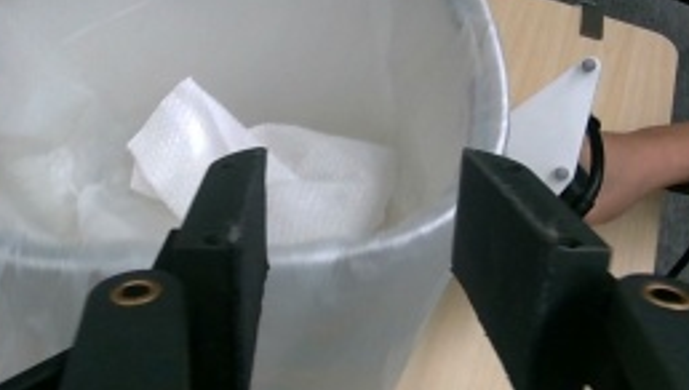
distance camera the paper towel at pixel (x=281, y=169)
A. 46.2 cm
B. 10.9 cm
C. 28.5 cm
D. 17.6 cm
C
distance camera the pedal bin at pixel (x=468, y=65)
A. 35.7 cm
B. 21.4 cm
B
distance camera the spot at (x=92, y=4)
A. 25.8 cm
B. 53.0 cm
A
